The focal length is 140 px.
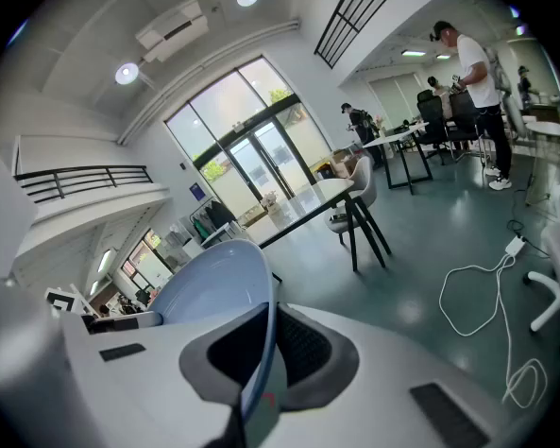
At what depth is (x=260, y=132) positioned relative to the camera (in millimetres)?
3558

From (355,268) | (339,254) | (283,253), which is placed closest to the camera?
(355,268)

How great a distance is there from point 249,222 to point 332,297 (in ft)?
9.884

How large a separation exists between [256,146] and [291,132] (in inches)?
41.19

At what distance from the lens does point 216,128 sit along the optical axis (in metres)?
3.326

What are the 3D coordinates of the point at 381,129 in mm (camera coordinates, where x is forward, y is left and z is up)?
(1356, -1211, 1156)

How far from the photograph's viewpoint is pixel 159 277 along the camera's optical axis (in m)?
4.016

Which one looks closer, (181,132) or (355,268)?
(355,268)

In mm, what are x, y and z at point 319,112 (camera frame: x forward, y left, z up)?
(3272, -1072, 3019)

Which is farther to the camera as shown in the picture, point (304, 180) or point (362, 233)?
point (304, 180)

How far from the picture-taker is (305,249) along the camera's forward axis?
189.0 centimetres

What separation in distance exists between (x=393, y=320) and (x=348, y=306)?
12.88 inches

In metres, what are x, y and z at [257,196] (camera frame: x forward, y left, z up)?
(3.978, 0.637, 0.792)

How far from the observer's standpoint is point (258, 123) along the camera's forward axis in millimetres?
3434

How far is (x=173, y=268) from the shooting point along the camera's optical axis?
136.38 inches

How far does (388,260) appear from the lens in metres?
0.998

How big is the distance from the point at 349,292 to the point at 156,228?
5093 millimetres

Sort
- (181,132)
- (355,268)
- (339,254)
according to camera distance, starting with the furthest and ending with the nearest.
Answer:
(181,132)
(339,254)
(355,268)

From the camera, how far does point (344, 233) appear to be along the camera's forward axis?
1.646 metres

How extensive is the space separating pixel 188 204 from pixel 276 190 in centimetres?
248.4

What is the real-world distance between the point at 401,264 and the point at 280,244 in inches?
71.10

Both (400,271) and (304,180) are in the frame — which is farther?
(304,180)

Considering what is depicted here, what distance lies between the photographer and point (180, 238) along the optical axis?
3.460 m
